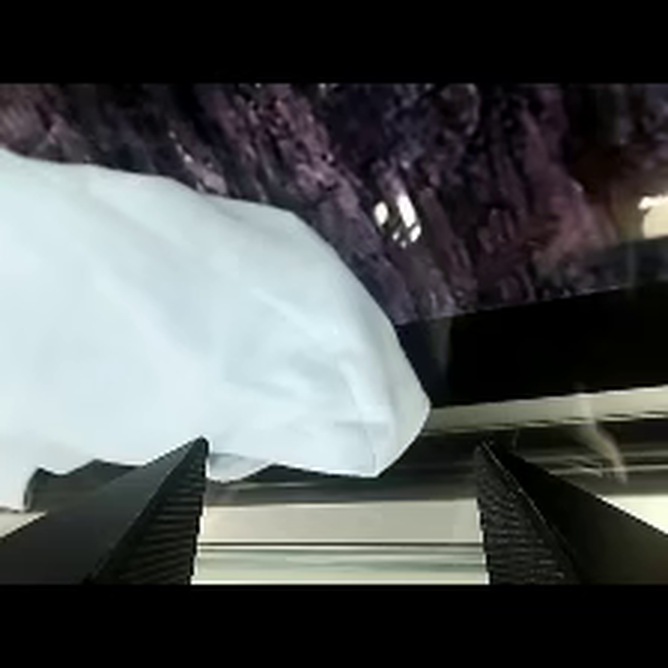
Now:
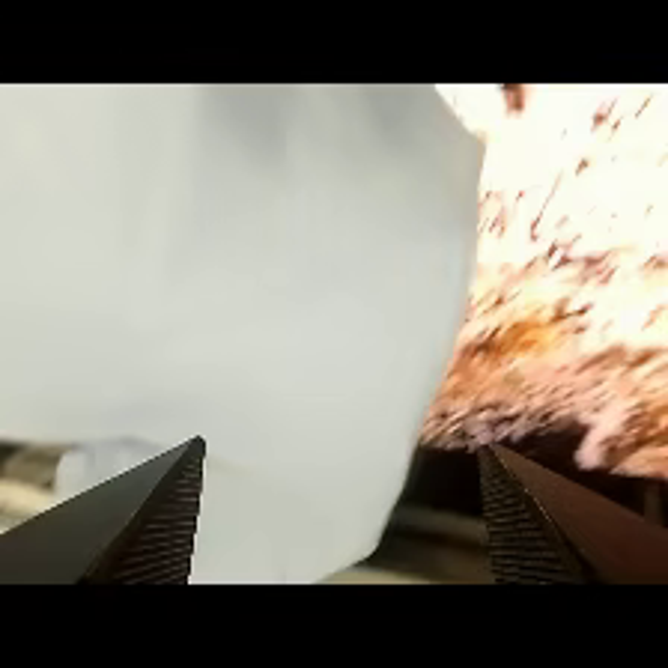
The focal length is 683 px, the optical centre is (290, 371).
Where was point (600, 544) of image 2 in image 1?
on the gripper
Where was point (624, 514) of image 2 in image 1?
on the gripper
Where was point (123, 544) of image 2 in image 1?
on the gripper
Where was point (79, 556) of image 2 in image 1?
on the gripper
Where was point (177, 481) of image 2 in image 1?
on the gripper
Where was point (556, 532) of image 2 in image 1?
on the gripper
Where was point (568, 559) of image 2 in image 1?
on the gripper
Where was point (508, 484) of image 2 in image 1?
on the gripper
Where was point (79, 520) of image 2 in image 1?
on the gripper
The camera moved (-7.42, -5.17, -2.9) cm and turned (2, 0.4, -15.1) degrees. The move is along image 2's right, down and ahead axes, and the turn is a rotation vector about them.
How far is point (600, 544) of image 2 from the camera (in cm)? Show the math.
Match in image 1: it moves with the camera, so can't triangulate
Depth ≈ 12.2 cm
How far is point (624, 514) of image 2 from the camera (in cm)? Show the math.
Match in image 1: it moves with the camera, so can't triangulate
Depth ≈ 13.2 cm
